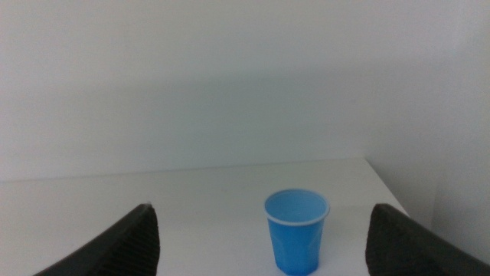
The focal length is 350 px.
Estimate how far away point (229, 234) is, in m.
0.468
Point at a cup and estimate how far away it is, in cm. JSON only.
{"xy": [296, 231], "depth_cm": 34.6}
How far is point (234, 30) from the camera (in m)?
0.580
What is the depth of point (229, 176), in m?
0.634
